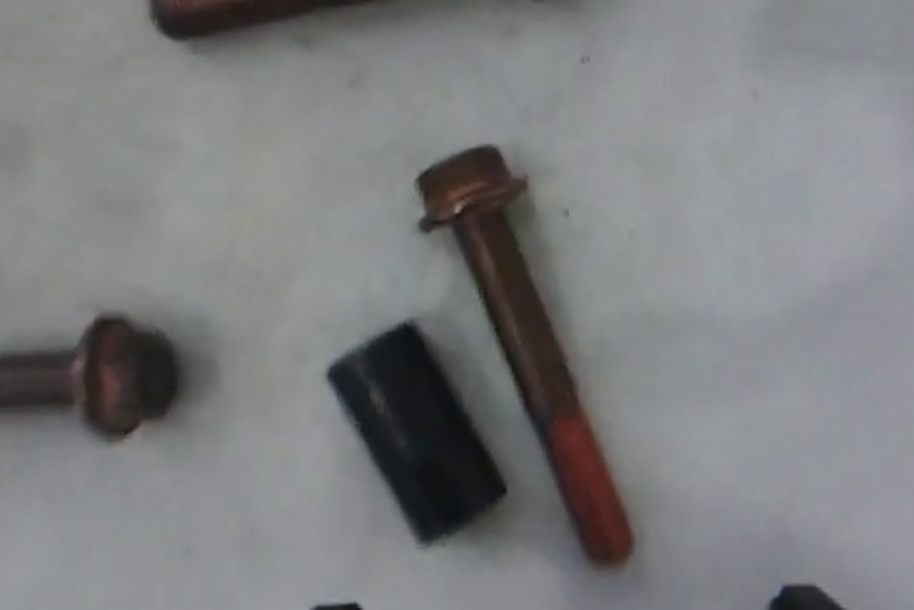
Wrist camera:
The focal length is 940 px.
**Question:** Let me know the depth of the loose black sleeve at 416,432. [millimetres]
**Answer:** Roughly 153 mm.

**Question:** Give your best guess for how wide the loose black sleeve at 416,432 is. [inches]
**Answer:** Around 0.7 in, I'd say.

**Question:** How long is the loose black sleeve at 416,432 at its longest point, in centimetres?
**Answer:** 3.4 cm end to end.

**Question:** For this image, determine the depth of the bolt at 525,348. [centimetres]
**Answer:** The camera is 16.1 cm from the bolt at 525,348.

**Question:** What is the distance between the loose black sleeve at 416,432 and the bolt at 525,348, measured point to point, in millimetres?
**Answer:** roughly 24 mm

